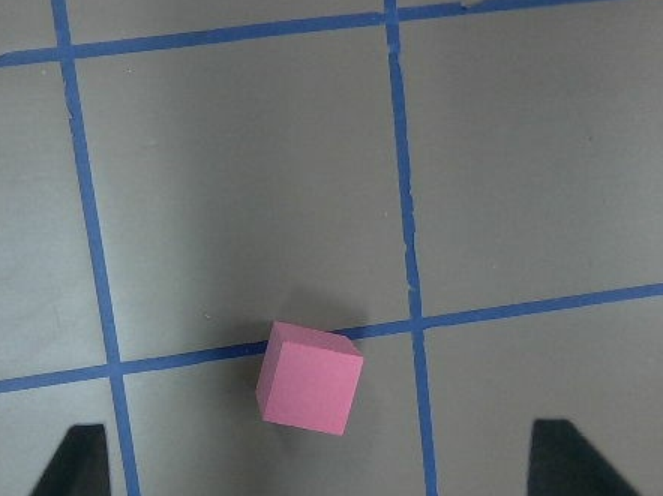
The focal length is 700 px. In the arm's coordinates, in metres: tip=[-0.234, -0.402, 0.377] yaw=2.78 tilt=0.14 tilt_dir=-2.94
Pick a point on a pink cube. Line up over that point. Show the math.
Pink cube: pixel (312, 366)
Where the gripper would land: (232, 253)
Offset right in the image ≈ 0.051 m
Offset up in the image ≈ -0.073 m
Image right, in the arm's axes = (cos(yaw), sin(yaw)) = (cos(2.78), sin(2.78)) = (-0.935, 0.354)
Image up, in the arm's axes = (-sin(yaw), cos(yaw)) = (-0.354, -0.935)
Move = offset right × image right + offset up × image up = 0.051 × (-0.935, 0.354) + (-0.073) × (-0.354, -0.935) = (-0.022, 0.086) m
Goal = tip + move = (-0.234, -0.402) + (-0.022, 0.086) = (-0.256, -0.316) m
Distance to move = √((-0.022)² + 0.086²) = 0.089 m
Already lined up (within 0.02 m)? 0.089 ≥ 0.02, so no
